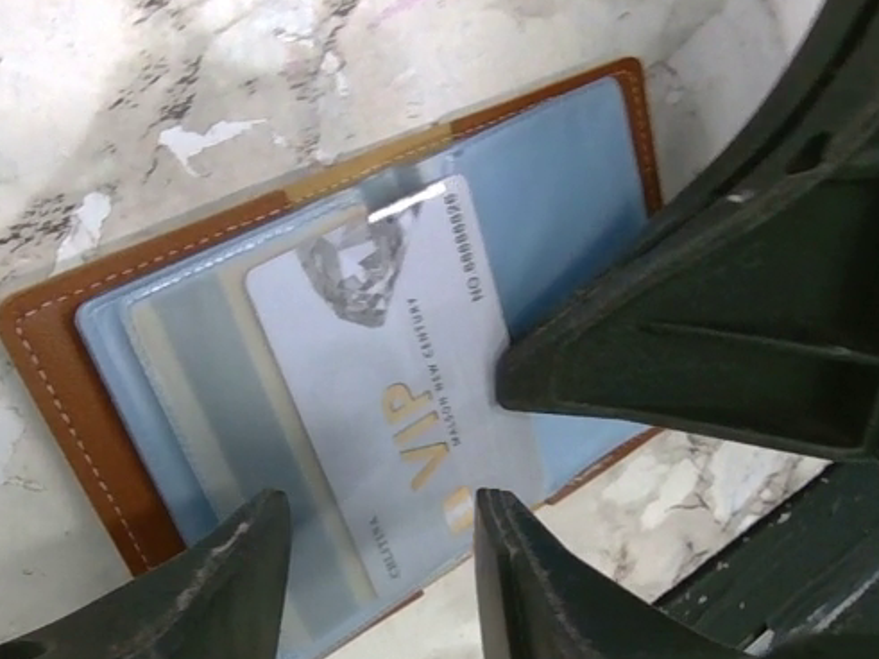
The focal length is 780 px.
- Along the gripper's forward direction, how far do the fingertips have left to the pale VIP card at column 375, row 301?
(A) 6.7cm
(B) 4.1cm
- B
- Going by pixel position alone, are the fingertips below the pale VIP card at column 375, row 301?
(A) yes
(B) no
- A
